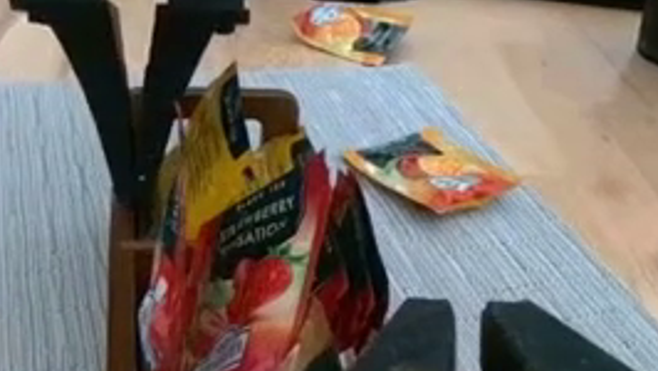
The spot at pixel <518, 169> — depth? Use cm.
43.8
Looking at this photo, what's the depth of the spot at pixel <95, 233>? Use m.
0.348
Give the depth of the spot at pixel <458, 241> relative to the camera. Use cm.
37.2
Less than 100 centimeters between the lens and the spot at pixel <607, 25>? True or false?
True
